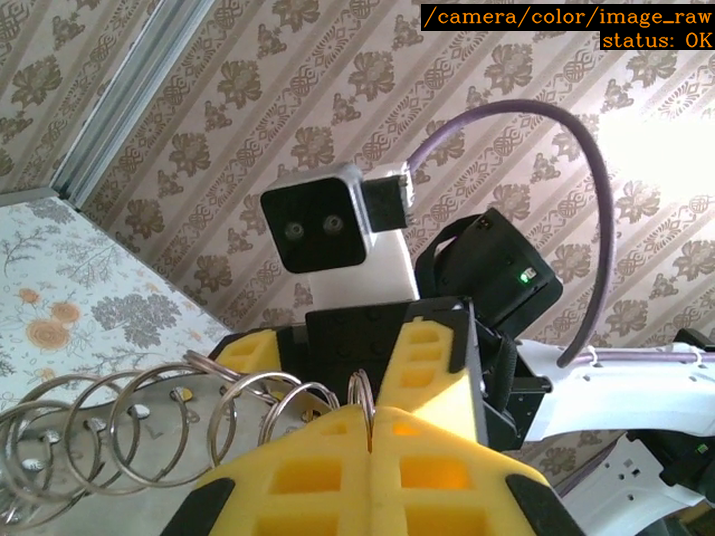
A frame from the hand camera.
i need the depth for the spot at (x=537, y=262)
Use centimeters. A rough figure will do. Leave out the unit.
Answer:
24
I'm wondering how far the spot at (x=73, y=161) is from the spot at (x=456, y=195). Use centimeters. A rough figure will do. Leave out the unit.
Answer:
59
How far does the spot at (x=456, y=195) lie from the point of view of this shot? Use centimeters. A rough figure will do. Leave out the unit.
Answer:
67
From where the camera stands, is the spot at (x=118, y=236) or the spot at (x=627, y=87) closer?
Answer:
spot at (x=627, y=87)
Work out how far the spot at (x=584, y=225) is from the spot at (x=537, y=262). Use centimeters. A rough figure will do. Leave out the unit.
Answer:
50
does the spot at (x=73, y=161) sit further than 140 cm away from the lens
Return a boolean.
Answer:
false
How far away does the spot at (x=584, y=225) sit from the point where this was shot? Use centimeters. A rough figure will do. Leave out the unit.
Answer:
67
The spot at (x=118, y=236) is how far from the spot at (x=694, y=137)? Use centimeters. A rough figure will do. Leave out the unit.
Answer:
91
